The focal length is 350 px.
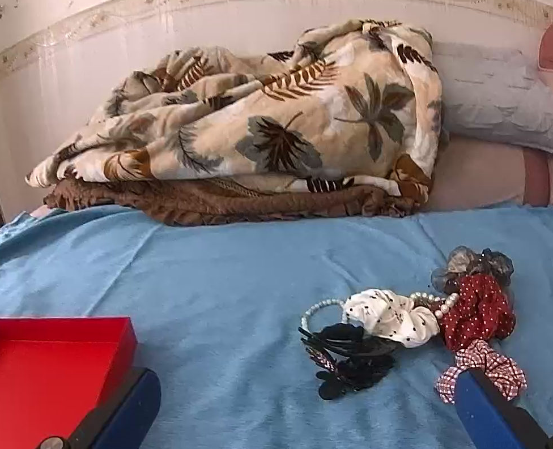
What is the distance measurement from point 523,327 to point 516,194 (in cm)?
45.7

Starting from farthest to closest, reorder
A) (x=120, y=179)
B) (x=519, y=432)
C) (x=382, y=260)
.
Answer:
(x=120, y=179)
(x=382, y=260)
(x=519, y=432)

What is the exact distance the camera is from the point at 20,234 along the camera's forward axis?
0.576 metres

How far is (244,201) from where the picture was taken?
62.9 centimetres

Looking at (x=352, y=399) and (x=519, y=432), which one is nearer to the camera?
(x=519, y=432)

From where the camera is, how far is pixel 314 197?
620 mm

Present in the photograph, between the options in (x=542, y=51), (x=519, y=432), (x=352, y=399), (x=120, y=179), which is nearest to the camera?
(x=519, y=432)

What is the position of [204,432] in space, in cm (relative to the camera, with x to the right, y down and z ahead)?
(-6.2, 16.4, 23.9)

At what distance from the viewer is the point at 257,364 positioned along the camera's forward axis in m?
0.309

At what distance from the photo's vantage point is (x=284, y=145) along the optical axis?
57.8 cm

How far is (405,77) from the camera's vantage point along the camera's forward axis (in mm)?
578

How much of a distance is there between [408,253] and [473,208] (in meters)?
0.298

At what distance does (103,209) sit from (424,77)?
657mm

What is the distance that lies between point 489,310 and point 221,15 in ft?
3.014

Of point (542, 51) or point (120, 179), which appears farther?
point (542, 51)

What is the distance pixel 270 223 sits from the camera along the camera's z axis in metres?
0.615

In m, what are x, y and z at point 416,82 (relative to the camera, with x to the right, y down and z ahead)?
(0.245, -0.265, 0.561)

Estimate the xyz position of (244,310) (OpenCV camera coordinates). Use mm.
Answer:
(-37, 98, 389)

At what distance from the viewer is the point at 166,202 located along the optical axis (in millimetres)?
660

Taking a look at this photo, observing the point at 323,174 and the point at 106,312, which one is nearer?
the point at 106,312

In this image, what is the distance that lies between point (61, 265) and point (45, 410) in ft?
1.108

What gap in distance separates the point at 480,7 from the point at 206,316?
42.02 inches

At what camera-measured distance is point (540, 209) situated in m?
0.600
